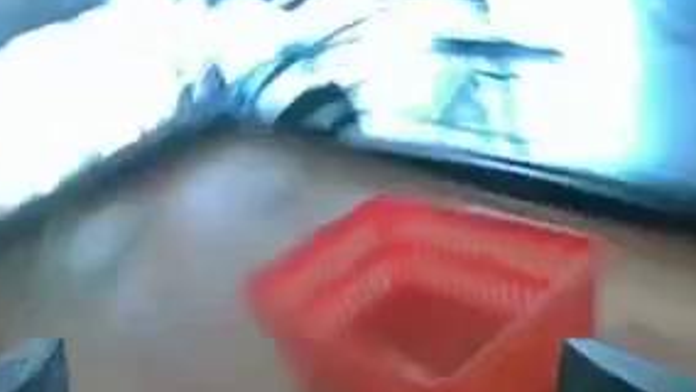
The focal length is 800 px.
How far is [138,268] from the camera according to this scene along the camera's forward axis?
71.8 cm

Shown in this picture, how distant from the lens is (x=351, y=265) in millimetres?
446

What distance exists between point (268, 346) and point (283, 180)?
0.275m

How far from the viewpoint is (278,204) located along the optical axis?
704 millimetres

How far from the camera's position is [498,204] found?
1.763 ft

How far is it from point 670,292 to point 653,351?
0.041 m

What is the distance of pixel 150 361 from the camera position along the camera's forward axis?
54.9 centimetres

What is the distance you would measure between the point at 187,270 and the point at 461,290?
0.995ft

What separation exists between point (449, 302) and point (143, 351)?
0.248 meters

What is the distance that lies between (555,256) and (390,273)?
97 millimetres

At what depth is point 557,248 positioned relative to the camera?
38.8 centimetres

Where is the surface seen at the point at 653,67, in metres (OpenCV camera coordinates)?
(0.218, -0.093, 0.616)

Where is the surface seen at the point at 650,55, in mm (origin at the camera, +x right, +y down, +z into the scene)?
(223, -105, 636)

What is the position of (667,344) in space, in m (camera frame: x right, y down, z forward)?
(0.140, 0.066, 0.370)

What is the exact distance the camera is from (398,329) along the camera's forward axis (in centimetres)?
44.1

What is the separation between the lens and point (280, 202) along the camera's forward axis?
70.7 cm

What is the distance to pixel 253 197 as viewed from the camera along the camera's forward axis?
74.7cm

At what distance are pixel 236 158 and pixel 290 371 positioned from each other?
43.9 cm
